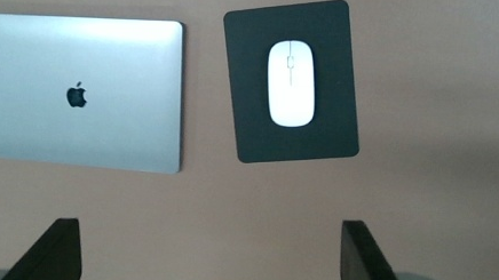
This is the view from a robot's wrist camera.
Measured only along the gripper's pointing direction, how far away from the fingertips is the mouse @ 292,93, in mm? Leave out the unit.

408

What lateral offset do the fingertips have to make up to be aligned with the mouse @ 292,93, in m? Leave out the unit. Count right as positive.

0.079

